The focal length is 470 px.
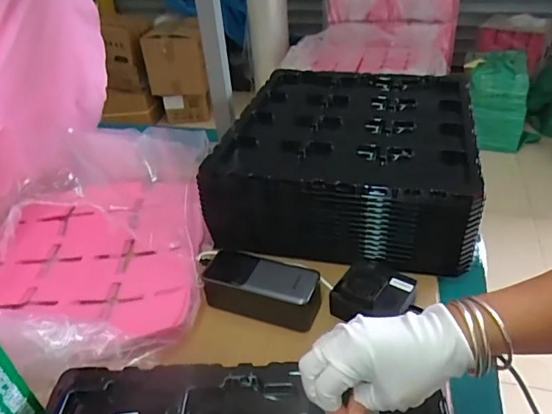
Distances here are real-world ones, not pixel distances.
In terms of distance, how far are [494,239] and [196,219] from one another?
1562mm

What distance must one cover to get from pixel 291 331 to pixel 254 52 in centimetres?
221.0

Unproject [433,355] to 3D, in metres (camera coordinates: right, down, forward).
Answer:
(0.120, 0.113, 0.356)

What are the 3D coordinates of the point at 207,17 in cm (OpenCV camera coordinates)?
(-10.2, -28.5, 71.8)

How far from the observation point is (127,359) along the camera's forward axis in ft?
1.596

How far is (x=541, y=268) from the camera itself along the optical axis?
180.1cm

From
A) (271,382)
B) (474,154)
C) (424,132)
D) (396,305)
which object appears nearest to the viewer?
(271,382)

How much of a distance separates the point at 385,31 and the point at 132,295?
231.6cm

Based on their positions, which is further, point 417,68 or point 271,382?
point 417,68

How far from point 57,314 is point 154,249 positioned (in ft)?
0.435

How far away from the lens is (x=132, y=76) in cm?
243.6

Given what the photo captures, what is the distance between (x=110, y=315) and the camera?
558mm

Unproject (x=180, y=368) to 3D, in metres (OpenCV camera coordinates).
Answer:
(-0.084, 0.143, 0.420)

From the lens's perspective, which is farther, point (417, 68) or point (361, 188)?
point (417, 68)

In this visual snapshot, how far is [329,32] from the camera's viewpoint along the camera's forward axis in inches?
94.51

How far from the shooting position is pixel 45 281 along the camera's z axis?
0.613 m

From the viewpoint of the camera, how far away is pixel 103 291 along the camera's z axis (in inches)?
23.18

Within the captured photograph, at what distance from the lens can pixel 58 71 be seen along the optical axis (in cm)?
73.7

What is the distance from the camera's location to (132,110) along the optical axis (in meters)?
2.539

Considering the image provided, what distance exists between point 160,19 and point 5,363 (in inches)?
102.46

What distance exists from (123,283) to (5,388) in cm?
20.6

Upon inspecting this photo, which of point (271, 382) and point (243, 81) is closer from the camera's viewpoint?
point (271, 382)

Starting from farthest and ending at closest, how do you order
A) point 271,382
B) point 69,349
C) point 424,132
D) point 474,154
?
point 424,132 → point 474,154 → point 69,349 → point 271,382
